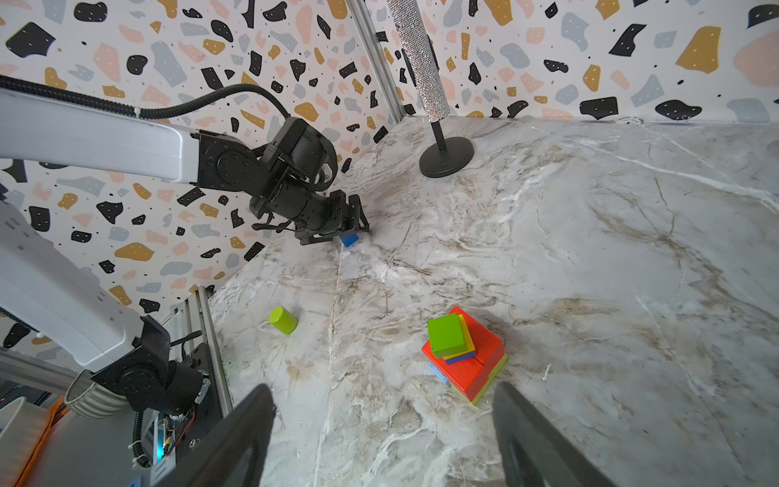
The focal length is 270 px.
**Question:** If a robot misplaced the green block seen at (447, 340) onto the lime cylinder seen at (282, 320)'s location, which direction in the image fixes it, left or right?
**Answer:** right

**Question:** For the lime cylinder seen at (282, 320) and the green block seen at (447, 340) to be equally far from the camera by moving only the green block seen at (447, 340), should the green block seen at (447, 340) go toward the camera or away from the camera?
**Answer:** away from the camera

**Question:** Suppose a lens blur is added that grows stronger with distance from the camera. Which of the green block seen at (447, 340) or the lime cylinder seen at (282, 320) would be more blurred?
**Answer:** the lime cylinder

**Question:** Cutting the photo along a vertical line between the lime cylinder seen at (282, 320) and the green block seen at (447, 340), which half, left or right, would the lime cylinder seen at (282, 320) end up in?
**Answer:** left

